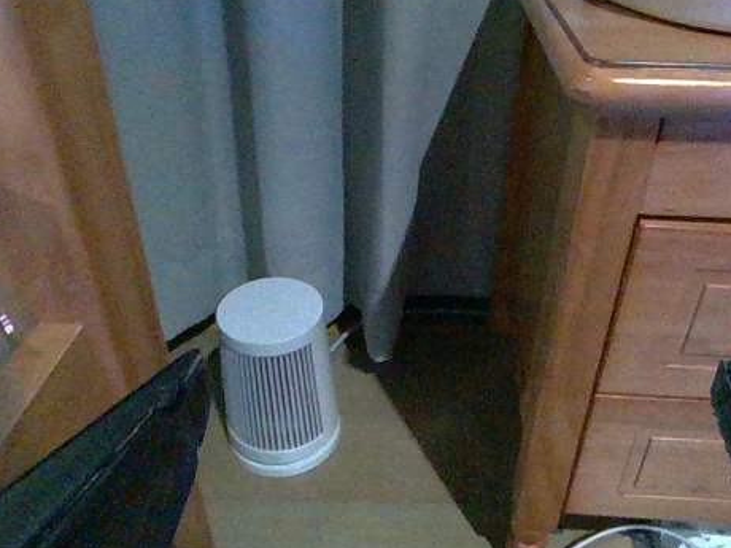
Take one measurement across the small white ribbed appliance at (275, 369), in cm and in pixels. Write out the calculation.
Real size ≈ 23.0 cm
Endpoints: (262, 278), (290, 474)
Size in the image = √((290 - 262)² + (474 - 278)²) = 198 px
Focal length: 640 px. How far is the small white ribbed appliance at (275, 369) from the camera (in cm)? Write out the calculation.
Depth = focal length · real size / size in the image = 640 · 23.0 / 198 = 74.3 cm
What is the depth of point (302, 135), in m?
0.671
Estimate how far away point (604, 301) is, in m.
0.410
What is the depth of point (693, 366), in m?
0.429
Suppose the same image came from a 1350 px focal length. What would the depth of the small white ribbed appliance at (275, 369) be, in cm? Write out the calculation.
Depth = focal length · real size / size in the image = 1350 · 23.0 / 198 = 156.8 cm
